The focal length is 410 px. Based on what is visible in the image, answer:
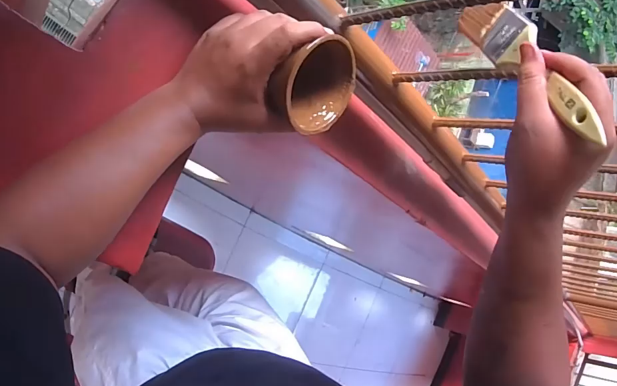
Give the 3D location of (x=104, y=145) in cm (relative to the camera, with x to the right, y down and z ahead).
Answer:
(-16.0, -3.3, 29.2)

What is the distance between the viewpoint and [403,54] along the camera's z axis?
6647 millimetres

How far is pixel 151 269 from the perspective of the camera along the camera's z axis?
1033 millimetres

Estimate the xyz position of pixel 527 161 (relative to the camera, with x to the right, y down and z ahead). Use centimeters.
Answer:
(14.7, -1.8, 24.8)

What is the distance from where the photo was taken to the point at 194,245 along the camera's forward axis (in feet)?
4.346

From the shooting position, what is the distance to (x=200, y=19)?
380mm

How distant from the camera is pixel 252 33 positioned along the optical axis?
0.316m

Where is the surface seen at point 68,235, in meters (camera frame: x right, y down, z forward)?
(-0.172, 0.035, 0.258)

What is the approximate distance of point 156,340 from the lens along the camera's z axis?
52.4 centimetres

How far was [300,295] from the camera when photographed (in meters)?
2.338

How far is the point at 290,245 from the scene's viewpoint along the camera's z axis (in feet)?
7.036

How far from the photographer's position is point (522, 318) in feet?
0.925

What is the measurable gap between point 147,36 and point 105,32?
44 millimetres
